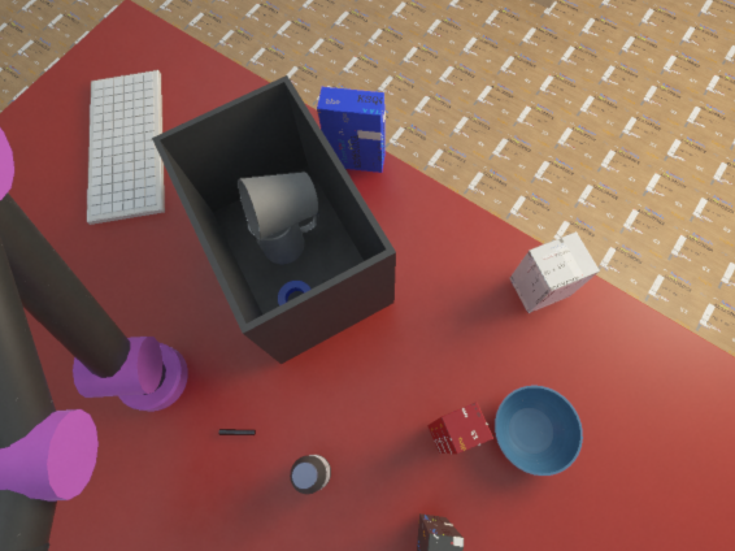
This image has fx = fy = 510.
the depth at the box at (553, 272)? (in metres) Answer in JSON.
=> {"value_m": 0.686}
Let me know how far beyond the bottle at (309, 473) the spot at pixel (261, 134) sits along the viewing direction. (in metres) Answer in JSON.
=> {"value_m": 0.117}
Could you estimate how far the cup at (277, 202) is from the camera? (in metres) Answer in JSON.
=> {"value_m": 0.671}
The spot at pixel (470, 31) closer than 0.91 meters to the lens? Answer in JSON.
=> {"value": false}
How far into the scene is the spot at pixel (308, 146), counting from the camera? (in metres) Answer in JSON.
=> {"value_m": 0.771}
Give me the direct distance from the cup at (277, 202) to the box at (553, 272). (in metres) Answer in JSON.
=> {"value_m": 0.384}
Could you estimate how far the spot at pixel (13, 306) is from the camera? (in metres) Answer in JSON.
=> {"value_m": 0.425}
